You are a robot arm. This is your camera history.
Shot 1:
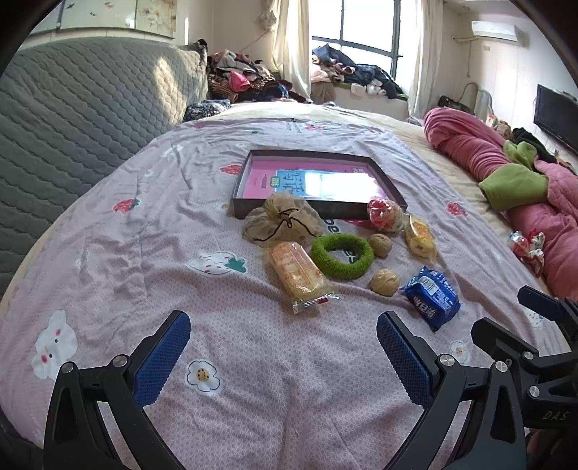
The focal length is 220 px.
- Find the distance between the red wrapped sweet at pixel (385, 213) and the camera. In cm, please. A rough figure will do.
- It's 30 centimeters away.
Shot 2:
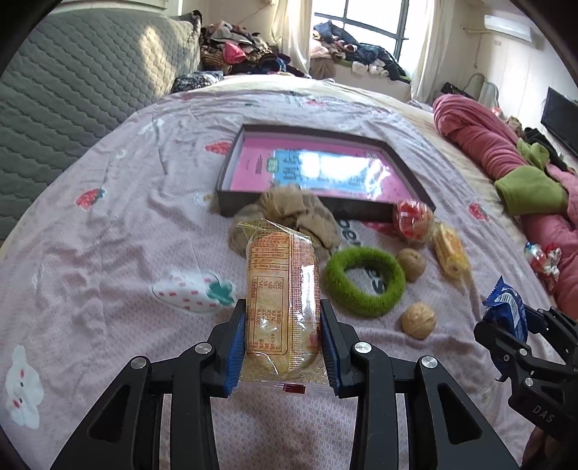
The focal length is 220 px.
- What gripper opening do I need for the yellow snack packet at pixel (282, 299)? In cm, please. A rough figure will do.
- The yellow snack packet at pixel (282, 299): about 4 centimeters.
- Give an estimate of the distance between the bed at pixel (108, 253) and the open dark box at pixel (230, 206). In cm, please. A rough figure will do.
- The distance is about 16 centimeters.
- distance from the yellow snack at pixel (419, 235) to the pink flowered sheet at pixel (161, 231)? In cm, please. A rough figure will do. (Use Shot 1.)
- My estimate is 39 centimeters.
